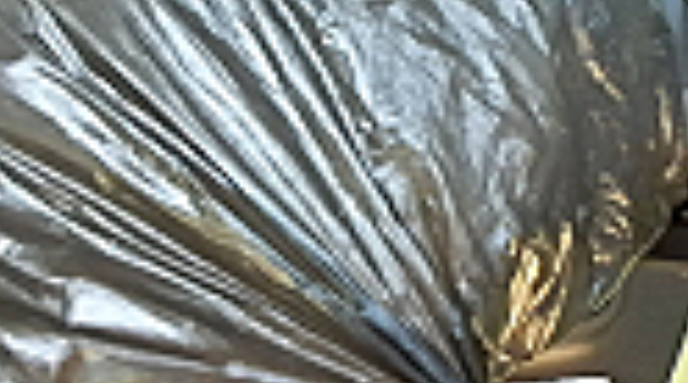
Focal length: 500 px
- Depth estimate for point <474, 97>, please. Round it. Use a full sentence.
- As far as I can tell, point <474, 97> is 14 cm from the camera.
- Of point <685, 2> and point <468, 197>, which sits deeper in the scene? Use a full sentence.
- Depth comparison of point <685, 2> and point <468, 197>: the farther is point <685, 2>.
- how far away is point <368, 13> from the camera in this shot
Round it. Use a full sentence.
- In this image, the depth of point <368, 13> is roughly 14 cm.
- How far is point <474, 141> from where the picture was taken? Round it. Use a full sentence.
- The z-distance from the camera to point <474, 141> is 14 cm.
- depth from camera for point <491, 91>
Round it. Use a full sentence.
- The scene depth at point <491, 91> is 14 cm.
- Length of the straight line joining point <368, 13> and point <491, 91>? Round it. Use a full sentence.
- distance from point <368, 13> to point <491, 91> is roughly 4 cm
- Looking at this photo, what's the depth of point <335, 341>? Round it. Use a full sentence.
- Point <335, 341> appears at a camera distance of 12 cm.
